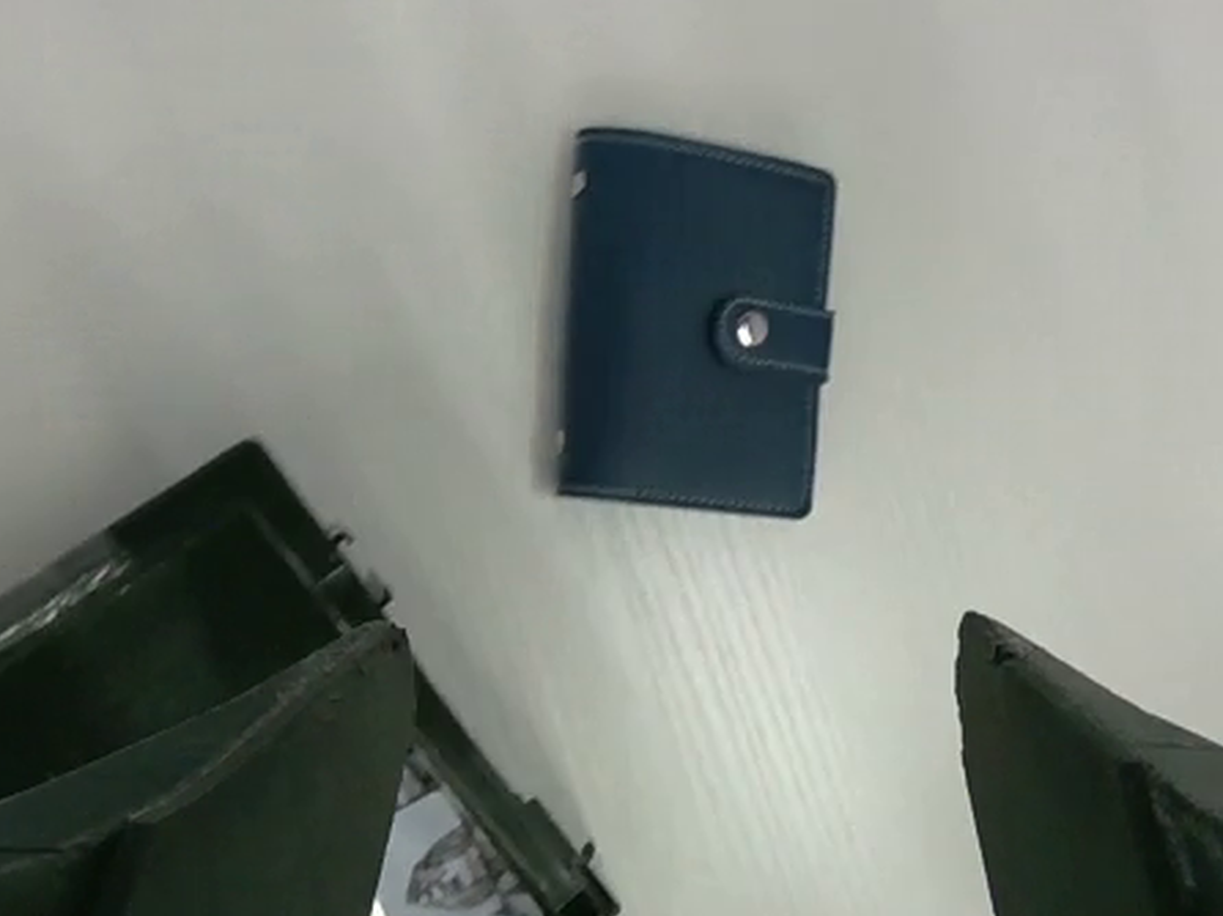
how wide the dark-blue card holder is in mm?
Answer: 78
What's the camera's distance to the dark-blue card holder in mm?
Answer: 304
